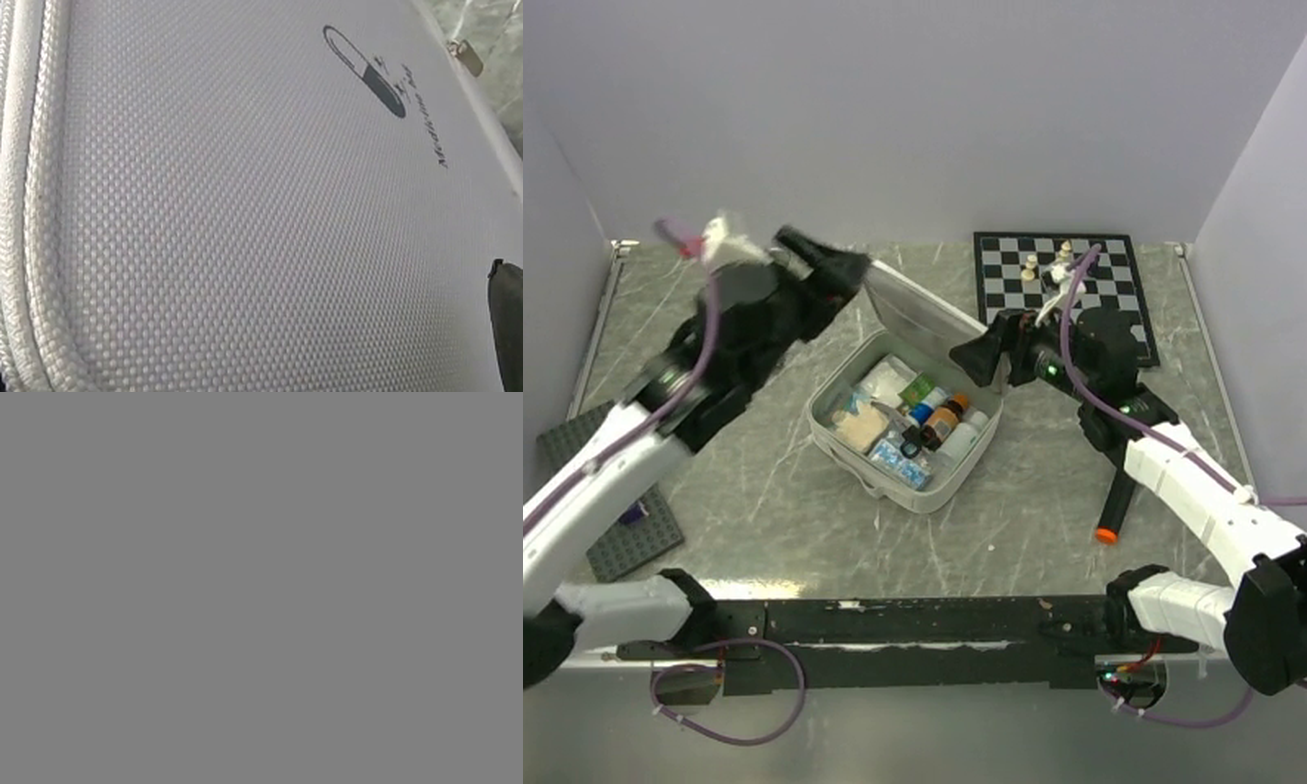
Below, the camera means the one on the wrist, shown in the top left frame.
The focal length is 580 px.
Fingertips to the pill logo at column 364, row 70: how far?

The gap between the jaw tips and the pill logo at column 364, row 70 is about 9.1 cm.

